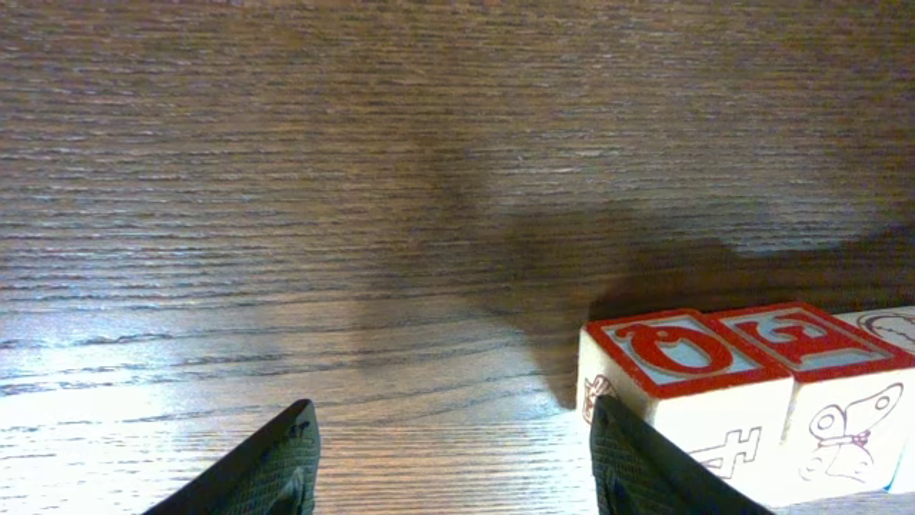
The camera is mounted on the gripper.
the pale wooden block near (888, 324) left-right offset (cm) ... right by 10.4
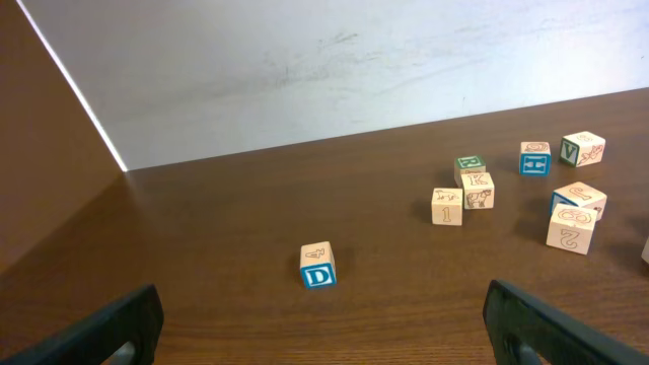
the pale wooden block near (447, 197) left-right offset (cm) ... right by 12.9
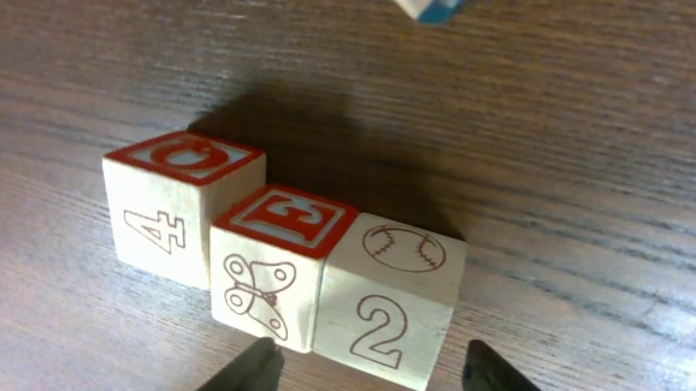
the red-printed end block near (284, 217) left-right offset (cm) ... left by 2.1
